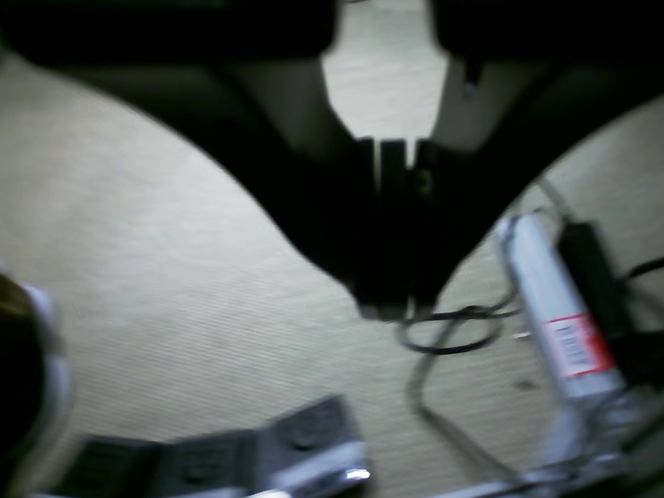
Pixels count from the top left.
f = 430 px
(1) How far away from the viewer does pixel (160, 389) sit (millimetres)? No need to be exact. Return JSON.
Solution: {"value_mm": 613}
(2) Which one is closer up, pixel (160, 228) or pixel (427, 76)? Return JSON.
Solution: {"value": "pixel (160, 228)"}
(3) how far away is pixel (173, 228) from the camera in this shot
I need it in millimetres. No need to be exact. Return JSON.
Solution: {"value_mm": 792}
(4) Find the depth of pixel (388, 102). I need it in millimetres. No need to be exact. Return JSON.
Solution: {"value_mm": 894}
